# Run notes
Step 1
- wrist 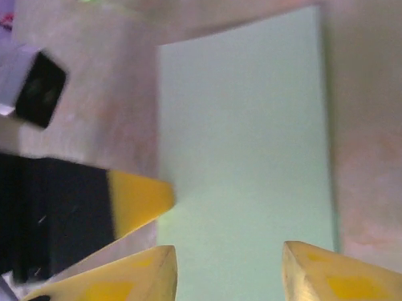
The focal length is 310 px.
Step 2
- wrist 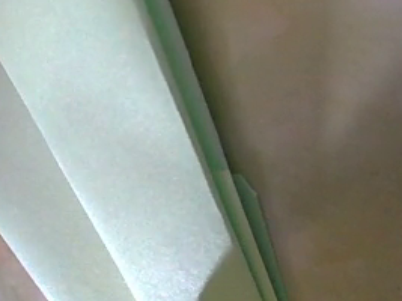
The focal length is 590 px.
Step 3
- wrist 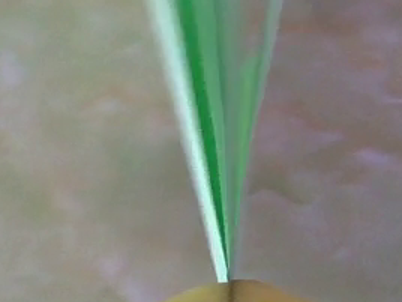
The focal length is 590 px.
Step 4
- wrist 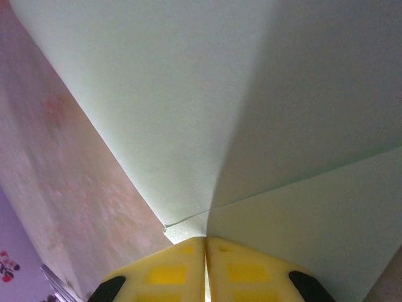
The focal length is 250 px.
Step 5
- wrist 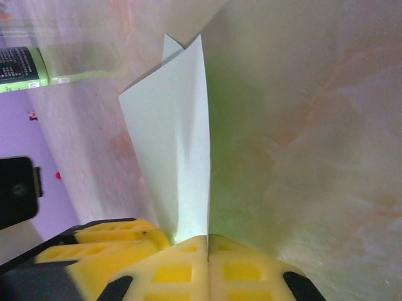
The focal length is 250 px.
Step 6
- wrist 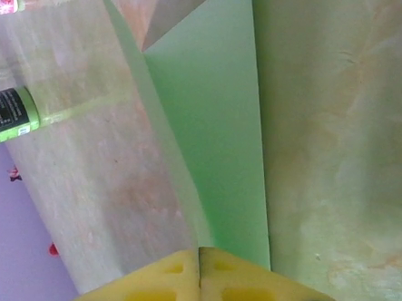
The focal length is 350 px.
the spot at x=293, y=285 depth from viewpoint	3 inches.
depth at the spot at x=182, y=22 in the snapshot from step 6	5 inches.
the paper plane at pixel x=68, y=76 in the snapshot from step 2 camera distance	4 inches.
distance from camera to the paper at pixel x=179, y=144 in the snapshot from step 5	5 inches.
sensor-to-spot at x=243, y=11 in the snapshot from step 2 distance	3 inches.
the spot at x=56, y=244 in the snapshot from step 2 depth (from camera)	5 inches.
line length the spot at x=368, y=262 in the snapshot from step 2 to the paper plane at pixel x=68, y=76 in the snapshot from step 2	2 inches.
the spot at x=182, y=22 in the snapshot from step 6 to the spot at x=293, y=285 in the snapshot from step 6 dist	4 inches.
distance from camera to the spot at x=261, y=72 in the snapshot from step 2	3 inches.
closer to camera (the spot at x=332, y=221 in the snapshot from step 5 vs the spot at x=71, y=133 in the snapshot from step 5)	The spot at x=332, y=221 in the snapshot from step 5.
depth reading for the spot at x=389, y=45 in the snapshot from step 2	2 inches.
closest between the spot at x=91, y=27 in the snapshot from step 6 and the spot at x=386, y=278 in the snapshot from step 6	The spot at x=386, y=278 in the snapshot from step 6.
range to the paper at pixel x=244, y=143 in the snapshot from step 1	7 inches.
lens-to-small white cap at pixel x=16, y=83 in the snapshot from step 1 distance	7 inches.
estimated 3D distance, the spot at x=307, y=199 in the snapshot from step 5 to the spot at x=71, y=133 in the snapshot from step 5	12 inches.
